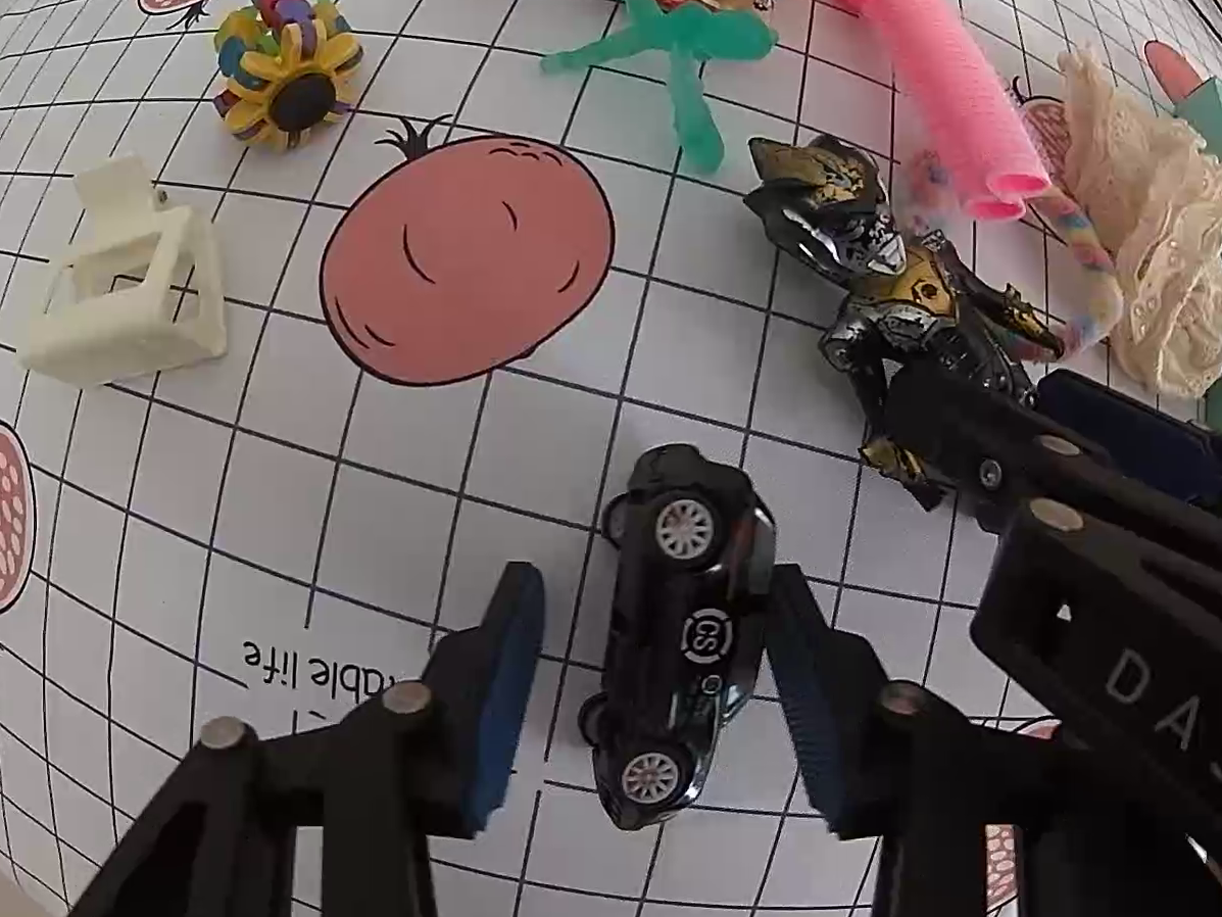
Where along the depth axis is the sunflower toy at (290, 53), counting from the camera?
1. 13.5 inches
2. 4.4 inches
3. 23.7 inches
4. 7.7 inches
2
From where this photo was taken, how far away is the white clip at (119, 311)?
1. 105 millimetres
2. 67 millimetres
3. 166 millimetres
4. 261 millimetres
1
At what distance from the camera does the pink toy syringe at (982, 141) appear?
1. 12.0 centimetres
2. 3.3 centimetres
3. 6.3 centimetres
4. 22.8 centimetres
1
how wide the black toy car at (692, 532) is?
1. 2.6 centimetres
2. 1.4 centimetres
1
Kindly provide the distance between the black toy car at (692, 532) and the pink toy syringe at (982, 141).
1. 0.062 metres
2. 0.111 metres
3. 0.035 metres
2
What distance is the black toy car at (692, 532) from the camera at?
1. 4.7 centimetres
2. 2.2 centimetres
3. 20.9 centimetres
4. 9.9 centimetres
4
